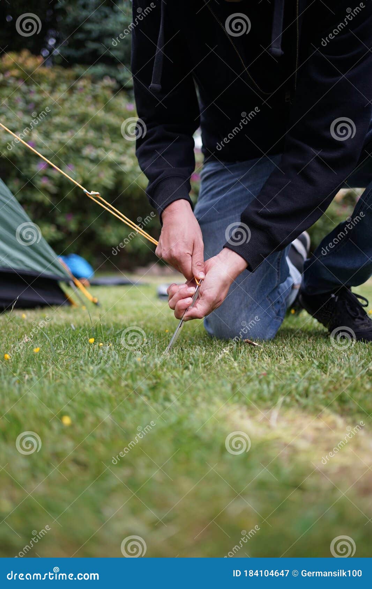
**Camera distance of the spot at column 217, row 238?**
That's 101.3 cm.

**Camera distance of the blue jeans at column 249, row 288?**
That's 100.0 cm.

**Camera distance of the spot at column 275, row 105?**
That's 95.0 cm.

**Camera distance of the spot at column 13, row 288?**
That's 134.6 cm.

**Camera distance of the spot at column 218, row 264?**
That's 81.8 cm.

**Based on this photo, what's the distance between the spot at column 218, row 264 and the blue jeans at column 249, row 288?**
Just about 19.4 cm.

